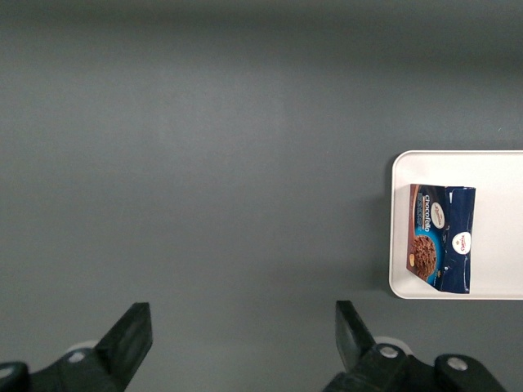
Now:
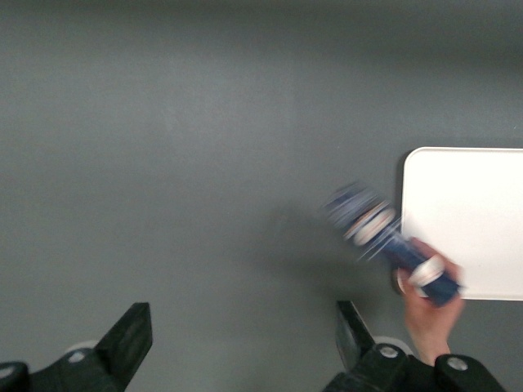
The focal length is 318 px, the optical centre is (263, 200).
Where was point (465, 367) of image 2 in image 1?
on the gripper
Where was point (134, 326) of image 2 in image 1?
on the gripper
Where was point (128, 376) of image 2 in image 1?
on the gripper
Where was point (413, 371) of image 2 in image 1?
on the gripper
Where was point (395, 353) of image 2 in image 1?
on the gripper
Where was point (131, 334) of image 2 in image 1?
on the gripper
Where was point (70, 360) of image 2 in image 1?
on the gripper
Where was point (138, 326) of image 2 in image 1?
on the gripper
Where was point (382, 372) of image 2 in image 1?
on the gripper
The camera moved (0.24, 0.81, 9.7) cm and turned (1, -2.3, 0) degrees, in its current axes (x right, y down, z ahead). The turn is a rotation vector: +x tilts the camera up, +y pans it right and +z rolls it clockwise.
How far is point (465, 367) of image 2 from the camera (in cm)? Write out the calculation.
Same point in image 1: it moves with the camera, so can't triangulate
Depth by eye: about 9.0 cm
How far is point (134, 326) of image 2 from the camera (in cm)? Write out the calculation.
Same point in image 1: it moves with the camera, so can't triangulate
Depth by eye: about 13.0 cm
